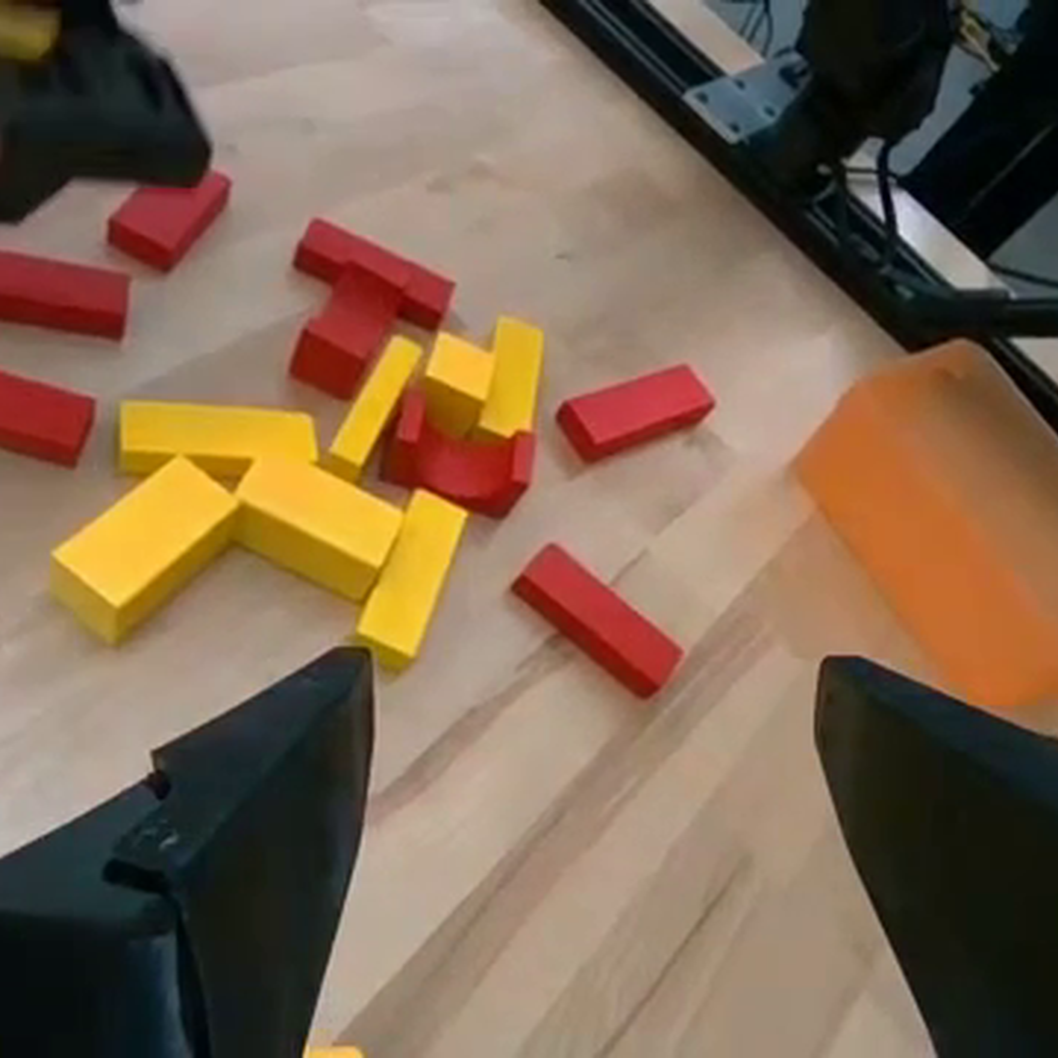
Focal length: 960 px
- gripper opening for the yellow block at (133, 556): 3.5 centimetres
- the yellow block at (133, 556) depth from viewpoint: 32.0 centimetres
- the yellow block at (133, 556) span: 6.5 centimetres
